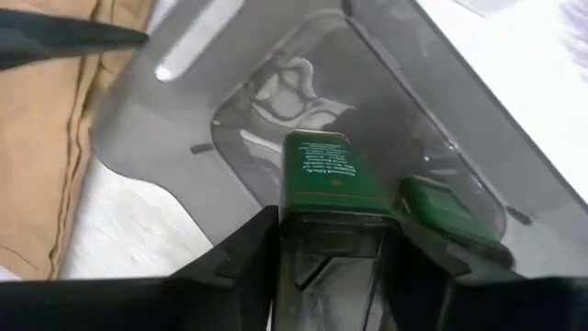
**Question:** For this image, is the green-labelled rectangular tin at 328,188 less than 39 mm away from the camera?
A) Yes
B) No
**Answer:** B

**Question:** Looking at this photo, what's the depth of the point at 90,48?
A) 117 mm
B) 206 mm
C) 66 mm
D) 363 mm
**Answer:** A

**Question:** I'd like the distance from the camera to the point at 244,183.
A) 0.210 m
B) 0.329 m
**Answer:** A

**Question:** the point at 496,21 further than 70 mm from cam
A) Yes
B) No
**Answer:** A

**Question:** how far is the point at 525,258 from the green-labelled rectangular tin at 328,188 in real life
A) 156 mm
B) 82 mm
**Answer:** A

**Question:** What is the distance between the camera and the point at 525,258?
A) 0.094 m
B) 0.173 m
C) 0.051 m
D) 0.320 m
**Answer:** B

